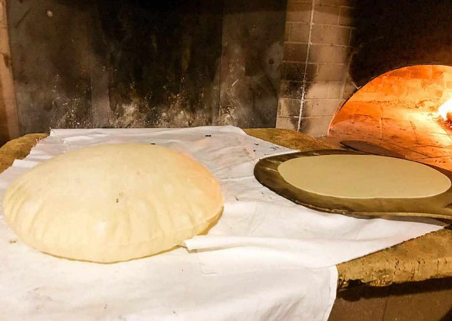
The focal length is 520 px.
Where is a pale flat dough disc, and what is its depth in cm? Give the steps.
Location: (363, 177)
Edge pixels: (279, 171), (449, 182)
Span in the image = √((449 - 279)² + (182 - 171)²) = 170 px
Real span ≈ 29.5 cm
Depth = focal length × real span / span in the image = 520 × 29.5 / 170 = 90.2 cm
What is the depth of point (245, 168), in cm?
93.8
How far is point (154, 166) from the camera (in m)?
0.758
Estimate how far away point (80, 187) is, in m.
0.704
